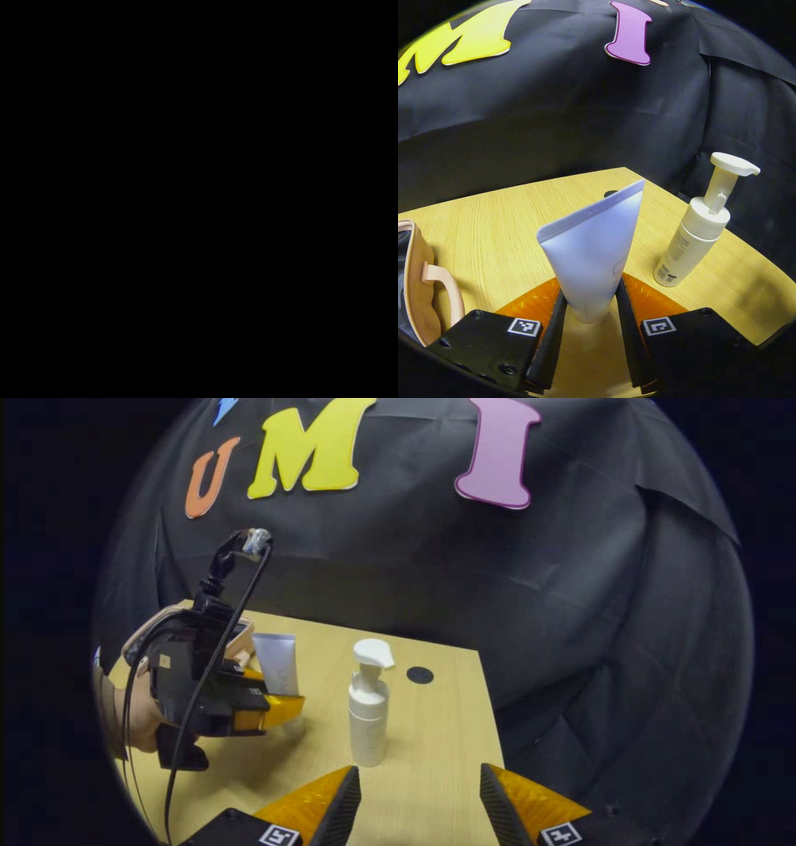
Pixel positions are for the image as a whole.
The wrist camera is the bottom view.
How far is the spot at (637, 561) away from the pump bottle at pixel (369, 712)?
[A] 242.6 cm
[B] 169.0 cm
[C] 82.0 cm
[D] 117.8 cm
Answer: [C]
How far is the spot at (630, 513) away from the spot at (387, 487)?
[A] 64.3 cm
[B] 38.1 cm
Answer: [A]
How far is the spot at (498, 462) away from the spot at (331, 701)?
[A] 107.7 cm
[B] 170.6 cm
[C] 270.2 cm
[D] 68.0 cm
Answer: [D]
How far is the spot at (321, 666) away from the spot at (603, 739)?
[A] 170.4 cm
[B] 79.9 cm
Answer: [B]
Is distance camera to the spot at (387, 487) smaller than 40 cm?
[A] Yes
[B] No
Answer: [B]
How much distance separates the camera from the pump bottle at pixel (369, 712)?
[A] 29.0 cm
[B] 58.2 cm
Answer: [A]
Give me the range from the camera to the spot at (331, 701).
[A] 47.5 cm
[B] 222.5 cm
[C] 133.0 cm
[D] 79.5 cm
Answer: [A]
